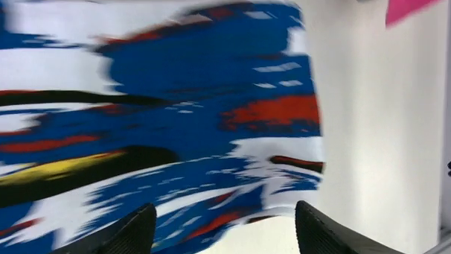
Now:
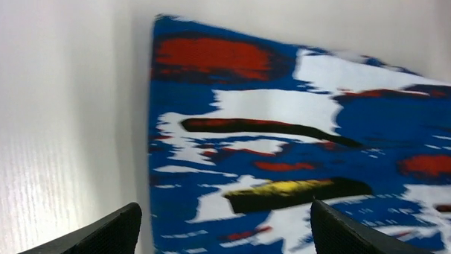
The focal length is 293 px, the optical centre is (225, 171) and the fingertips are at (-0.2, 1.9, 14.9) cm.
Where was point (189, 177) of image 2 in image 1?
out of view
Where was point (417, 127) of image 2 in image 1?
[227, 62]
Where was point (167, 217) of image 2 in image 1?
out of view
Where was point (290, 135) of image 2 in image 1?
[44, 104]
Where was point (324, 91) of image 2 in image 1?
[75, 44]
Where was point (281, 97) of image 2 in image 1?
[6, 59]
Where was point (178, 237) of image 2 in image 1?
out of view
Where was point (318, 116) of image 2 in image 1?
[79, 75]
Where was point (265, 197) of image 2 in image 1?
[23, 186]
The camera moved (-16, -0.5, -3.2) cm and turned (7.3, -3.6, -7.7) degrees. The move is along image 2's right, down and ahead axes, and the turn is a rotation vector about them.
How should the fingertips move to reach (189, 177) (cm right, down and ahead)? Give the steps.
Match in image 1: out of view, so can't triangulate
Depth by eye ~ 21.6 cm
Right of the camera = (x - centre x) * depth / focal length = (189 - 225) * 21.6 / 293 = -2.7 cm
Down from the camera = (y - centre y) * depth / focal length = (177 - 171) * 21.6 / 293 = 0.4 cm
Offset = (right, down, depth) - fingertips = (-2.7, 0.4, 21.6) - (-0.2, 1.9, 14.9) = (-2.5, -1.5, 6.7) cm
Between the fingers? no
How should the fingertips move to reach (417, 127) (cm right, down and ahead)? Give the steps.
Match in image 1: (227, 62)
Lens distortion: small
Without the rotation = (227, 62) rotated by (-7.3, 3.6, 7.7) degrees = (257, 105)
Disparity in x = 257 - 417 = -160 px
Pixels from centre = 257 - 225 = 32 px
Depth = (focal length * move right - pixels from centre * move ahead) / disparity = (293 * (-16) - 32 * (-3.2)) / (-160) = (-4688 - (-102.4)) / (-160) = -4585.6 / (-160) = 28.7 cm
Right of the camera ~ 19.1 cm
Down from the camera ~ -4.5 cm
Offset = (right, down, depth) - fingertips = (19.1, -4.5, 28.7) - (-0.2, 1.9, 14.9) = (19.3, -6.4, 13.8) cm
Between the fingers? no
